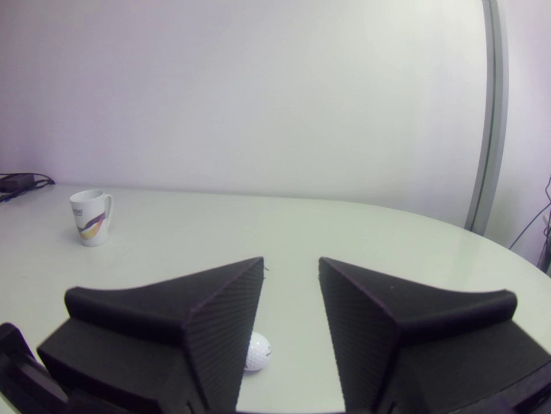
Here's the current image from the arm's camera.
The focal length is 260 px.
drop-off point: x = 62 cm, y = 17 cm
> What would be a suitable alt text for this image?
Gripper over a table with a golf ball and mug
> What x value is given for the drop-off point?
62 cm
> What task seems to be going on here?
The gripper seems to be getting ready to pick up a golf ball.
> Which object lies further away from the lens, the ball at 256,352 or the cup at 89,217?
the cup
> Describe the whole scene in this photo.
Two black gripper fingers reach over a pale tabletop, with a white dimpled ball partly hidden behind the left finger. A white mug with a dark and orange design stands farther back on the left, near a dark object with a cable. Behind the table is a plain light wall, with a grey vertical strip on the right.
